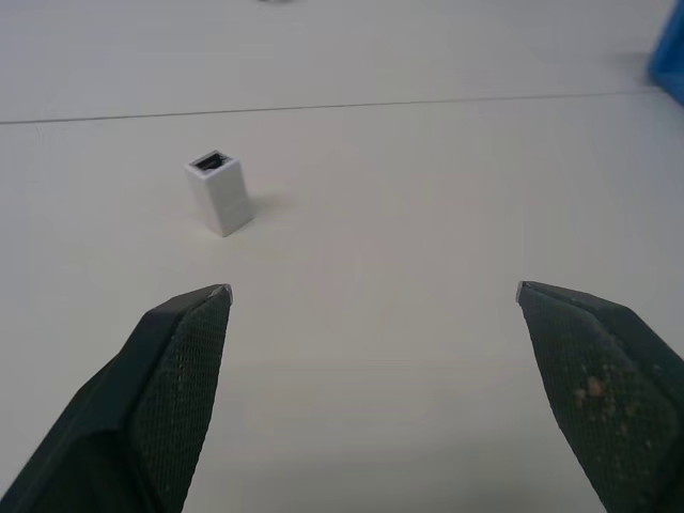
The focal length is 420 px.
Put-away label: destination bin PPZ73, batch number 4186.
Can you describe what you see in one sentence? Two dark gripper fingers reach over a pale surface where a small white piece with a dark opening stands, with part of a blue object at the upper right edge.
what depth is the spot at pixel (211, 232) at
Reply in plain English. The estimated depth of the spot at pixel (211, 232) from the camera is 20.1 cm.
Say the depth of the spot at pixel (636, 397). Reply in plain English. The distance between the lens and the spot at pixel (636, 397) is 6.2 cm.
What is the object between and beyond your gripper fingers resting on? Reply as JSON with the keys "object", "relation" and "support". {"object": "small white block", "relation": "on", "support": "white surface"}
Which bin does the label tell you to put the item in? The label says the item goes in bin PPZ73.
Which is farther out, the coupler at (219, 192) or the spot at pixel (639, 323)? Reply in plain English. Of the two, the coupler at (219, 192) and the spot at pixel (639, 323), the farther is the coupler at (219, 192).
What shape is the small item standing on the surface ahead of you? A rectangular box shape
